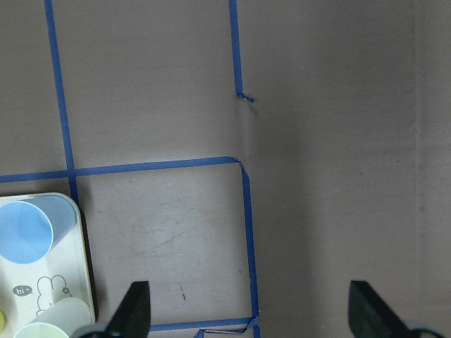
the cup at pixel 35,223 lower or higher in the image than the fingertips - higher
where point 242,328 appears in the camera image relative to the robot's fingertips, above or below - below
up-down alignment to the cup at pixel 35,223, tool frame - 4.9 cm down
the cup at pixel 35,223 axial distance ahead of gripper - 28.4 cm
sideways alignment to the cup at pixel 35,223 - 27.9 cm to the left
